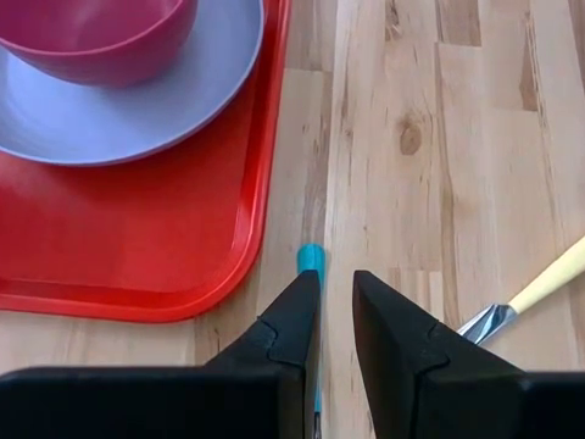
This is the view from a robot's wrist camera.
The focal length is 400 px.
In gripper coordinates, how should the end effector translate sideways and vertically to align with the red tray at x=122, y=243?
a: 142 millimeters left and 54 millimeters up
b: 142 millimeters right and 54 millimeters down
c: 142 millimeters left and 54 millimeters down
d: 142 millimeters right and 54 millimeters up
c: 142 millimeters left and 54 millimeters down

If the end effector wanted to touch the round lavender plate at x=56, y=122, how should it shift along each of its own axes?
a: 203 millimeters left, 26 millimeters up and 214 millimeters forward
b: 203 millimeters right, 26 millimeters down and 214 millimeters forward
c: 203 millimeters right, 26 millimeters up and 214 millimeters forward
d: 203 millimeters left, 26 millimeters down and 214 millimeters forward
a: 203 millimeters left, 26 millimeters up and 214 millimeters forward

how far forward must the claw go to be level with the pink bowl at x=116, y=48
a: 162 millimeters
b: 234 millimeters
a: 162 millimeters

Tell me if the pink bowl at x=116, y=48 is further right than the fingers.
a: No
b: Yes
a: No

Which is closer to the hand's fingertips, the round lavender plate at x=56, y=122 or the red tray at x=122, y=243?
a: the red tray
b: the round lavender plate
a: the red tray

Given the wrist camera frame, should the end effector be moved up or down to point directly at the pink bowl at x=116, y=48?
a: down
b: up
b: up

